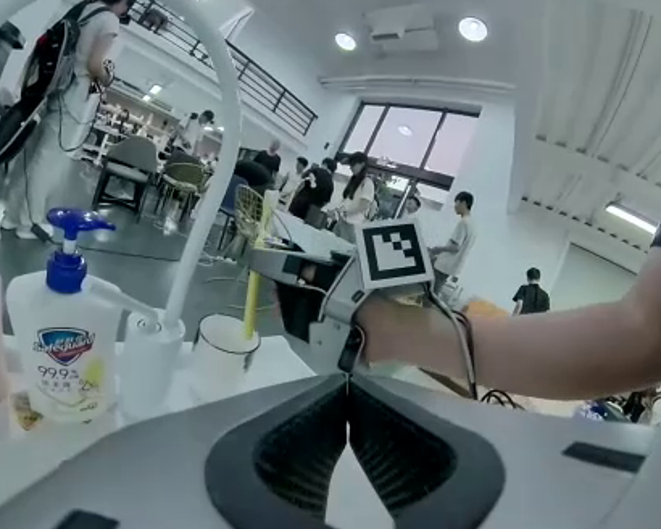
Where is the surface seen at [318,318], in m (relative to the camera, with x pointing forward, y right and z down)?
(0.251, -0.013, 0.056)

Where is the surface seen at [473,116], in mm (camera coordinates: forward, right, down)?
(4215, 3047, -3164)

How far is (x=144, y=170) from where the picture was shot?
1889mm

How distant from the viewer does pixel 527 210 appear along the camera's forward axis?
11.084ft

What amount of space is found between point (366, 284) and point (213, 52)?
0.690ft

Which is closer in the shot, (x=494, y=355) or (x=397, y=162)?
(x=494, y=355)

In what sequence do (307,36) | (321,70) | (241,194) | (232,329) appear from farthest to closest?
1. (321,70)
2. (307,36)
3. (241,194)
4. (232,329)

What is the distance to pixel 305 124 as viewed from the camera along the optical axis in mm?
5998

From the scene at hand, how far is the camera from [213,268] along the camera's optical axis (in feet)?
6.689

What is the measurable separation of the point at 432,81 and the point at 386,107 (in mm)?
1418

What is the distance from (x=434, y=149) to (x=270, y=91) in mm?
4171

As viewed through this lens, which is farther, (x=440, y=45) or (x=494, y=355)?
(x=440, y=45)

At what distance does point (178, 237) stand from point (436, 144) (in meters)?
5.090

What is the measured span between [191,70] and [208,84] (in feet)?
1.596

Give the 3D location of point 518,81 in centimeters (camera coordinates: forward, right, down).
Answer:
(124.3, 139.4, -136.2)

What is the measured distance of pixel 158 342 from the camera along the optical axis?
0.629 feet

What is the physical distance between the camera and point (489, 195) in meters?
3.764

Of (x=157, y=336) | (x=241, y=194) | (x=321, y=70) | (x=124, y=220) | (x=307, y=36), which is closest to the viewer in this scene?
(x=157, y=336)

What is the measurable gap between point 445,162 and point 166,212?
5069mm

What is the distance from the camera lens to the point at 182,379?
10.47 inches

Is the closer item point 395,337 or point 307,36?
point 395,337

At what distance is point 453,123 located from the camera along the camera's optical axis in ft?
14.607

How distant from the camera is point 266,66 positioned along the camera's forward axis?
15.718ft
